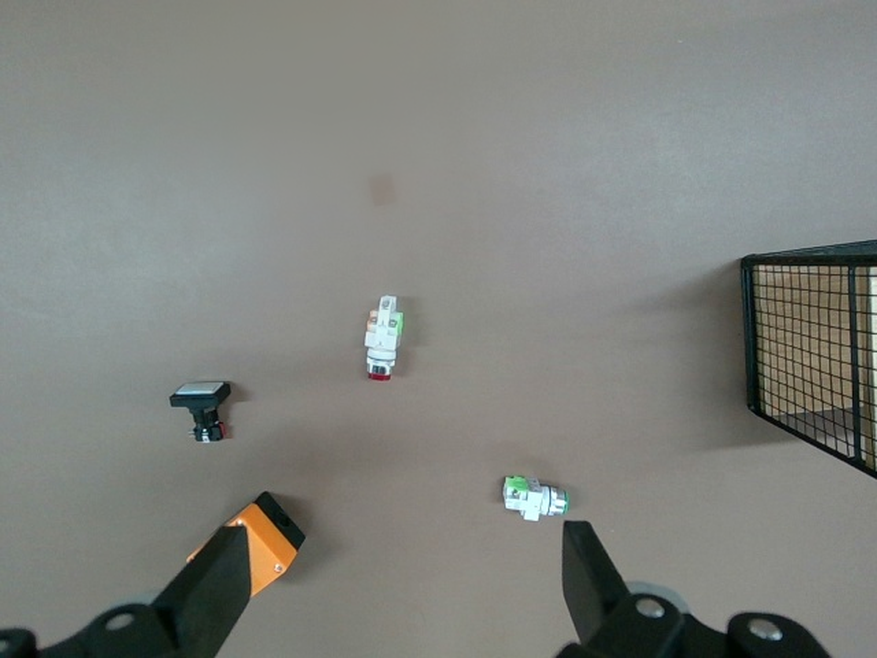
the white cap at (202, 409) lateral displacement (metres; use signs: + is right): -0.233
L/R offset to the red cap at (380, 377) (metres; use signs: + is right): -0.052
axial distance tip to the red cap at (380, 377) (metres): 0.358
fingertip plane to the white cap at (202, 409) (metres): 0.366
